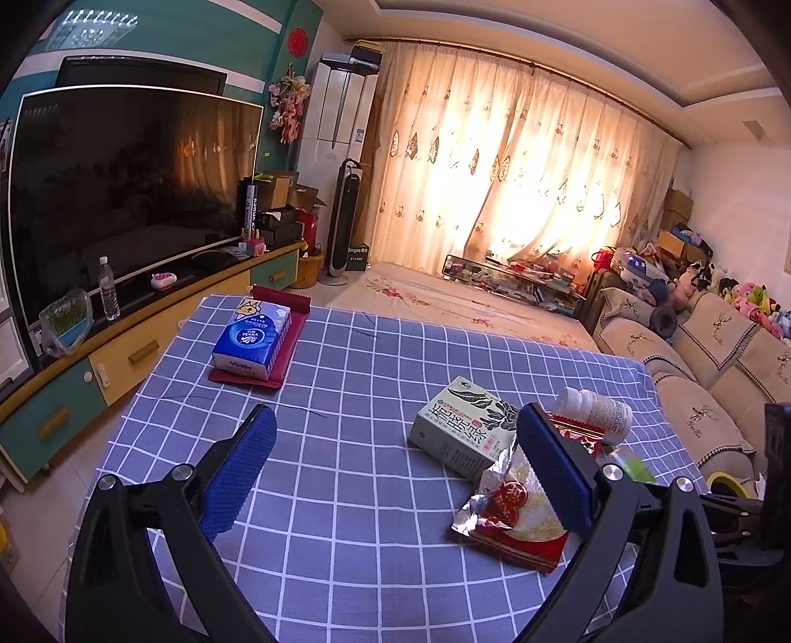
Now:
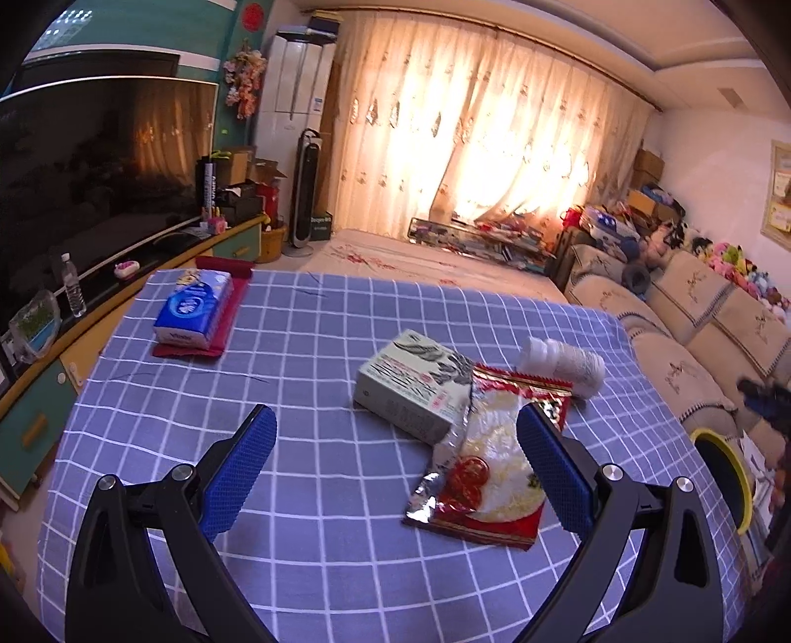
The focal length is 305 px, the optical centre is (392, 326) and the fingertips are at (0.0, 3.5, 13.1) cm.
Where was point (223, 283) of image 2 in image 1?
[284, 318]
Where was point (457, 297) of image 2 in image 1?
[501, 345]
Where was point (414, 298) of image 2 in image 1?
[462, 345]
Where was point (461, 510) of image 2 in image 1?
[499, 527]
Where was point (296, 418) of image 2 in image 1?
[354, 453]
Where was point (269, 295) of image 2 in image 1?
[326, 332]
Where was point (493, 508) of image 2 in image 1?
[527, 528]
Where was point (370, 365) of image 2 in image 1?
[428, 409]
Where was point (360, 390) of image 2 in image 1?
[416, 431]
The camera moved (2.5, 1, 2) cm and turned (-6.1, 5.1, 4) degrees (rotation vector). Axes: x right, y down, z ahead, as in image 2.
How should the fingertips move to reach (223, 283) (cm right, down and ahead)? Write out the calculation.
Match in image 1: (284, 318)
Lens distortion: too large to triangulate
Depth by eye ≈ 24.5 cm
Right of the camera ≈ -15.4 cm
Down from the camera ≈ -3.9 cm
From the fingertips = (right, down, depth) - fingertips = (-15.4, -3.9, 24.5) - (0.0, 3.5, 13.1) = (-15.4, -7.4, 11.4) cm
Between the fingers? no
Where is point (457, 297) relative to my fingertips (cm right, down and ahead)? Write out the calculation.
Match in image 1: (501, 345)
Lens distortion: too large to triangulate
Depth by eye ≈ 34.0 cm
Right of the camera ≈ 7.4 cm
Down from the camera ≈ -3.4 cm
From the fingertips = (right, down, depth) - fingertips = (7.4, -3.4, 34.0) - (0.0, 3.5, 13.1) = (7.4, -6.9, 20.9) cm
Between the fingers? no
